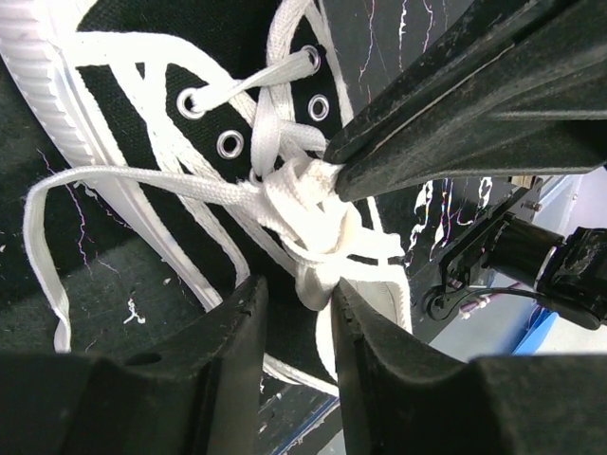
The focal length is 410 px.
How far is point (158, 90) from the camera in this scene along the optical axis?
109 millimetres

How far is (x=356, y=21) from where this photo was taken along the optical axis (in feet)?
0.67

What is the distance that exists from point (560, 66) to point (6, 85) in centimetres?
14.4

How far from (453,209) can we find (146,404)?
356mm

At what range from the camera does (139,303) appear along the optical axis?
0.596 feet

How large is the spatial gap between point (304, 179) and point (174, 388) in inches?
2.55

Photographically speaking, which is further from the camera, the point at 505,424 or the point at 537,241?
the point at 537,241

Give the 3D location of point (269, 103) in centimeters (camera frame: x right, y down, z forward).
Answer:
(-1.0, -3.8, 12.6)

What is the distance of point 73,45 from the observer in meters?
0.10

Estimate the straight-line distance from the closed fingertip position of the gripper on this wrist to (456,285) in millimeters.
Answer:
313

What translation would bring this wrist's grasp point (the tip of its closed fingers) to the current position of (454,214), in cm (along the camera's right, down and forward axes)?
(13.9, -3.1, 22.2)

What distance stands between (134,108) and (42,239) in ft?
0.23

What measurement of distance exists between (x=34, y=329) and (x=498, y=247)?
1.352 ft

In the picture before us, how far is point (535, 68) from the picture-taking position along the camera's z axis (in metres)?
0.08

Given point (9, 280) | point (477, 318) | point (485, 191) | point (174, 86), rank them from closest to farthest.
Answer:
point (174, 86) < point (9, 280) < point (485, 191) < point (477, 318)

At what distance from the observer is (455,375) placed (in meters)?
0.04

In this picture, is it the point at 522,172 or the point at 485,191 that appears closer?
the point at 522,172

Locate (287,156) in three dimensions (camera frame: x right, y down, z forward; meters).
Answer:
(-0.005, -0.022, 0.129)

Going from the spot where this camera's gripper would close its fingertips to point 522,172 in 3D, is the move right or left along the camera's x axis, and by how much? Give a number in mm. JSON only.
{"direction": "right", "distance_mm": 62}

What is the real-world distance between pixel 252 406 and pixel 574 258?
0.37 metres

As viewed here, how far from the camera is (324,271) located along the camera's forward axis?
125 mm

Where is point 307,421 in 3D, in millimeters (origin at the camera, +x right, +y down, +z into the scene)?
(4, 160, 336)

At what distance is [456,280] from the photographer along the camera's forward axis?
41.8cm

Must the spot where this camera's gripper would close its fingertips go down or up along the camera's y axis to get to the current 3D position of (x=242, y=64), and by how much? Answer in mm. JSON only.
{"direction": "up", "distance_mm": 67}

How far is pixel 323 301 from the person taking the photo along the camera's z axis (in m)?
0.14

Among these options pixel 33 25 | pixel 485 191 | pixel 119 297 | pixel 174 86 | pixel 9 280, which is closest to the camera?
pixel 33 25

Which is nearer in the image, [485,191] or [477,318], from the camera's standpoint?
[485,191]
